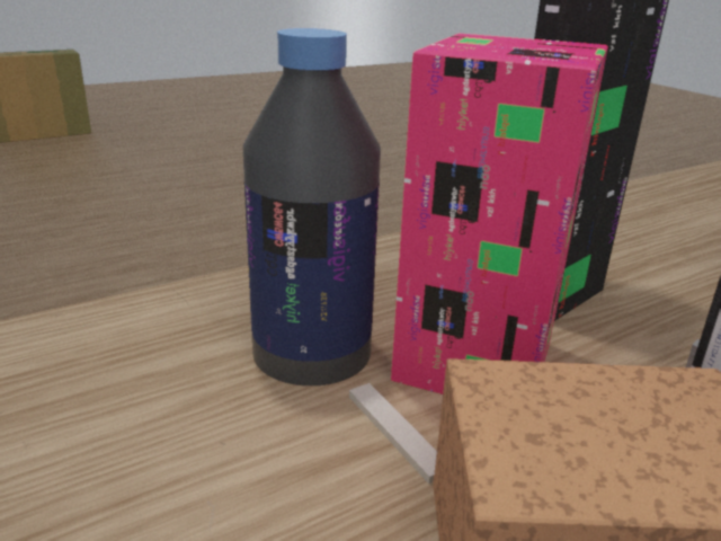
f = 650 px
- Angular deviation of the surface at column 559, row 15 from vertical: 0 deg
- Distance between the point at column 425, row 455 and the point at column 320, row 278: 9 cm
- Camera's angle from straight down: 63 deg
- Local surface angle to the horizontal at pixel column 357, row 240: 90 deg
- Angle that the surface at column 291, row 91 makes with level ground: 59 deg
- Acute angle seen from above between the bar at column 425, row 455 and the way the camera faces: 32 deg
